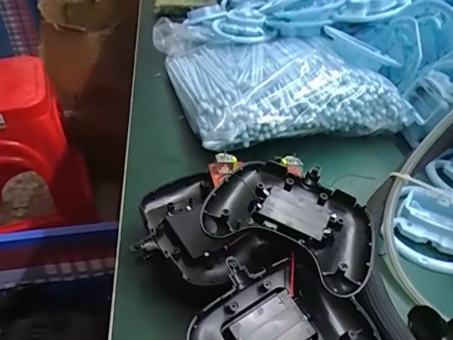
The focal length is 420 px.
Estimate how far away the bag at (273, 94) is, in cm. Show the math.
Opposite edges: (180, 104), (390, 80)
Real size: about 27.0 cm
Size in the image = sqrt((390 - 180)^2 + (104 - 80)^2) = 211 px
Depth = focal length * real size / size in the image = 420 * 27.0 / 211 = 53.7 cm
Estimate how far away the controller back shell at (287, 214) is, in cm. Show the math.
Opposite edges: (211, 191), (372, 267)
Real size: about 13.5 cm
Size in the image = sqrt((372 - 211)^2 + (267 - 191)^2) = 178 px
Depth = focal length * real size / size in the image = 420 * 13.5 / 178 = 31.9 cm
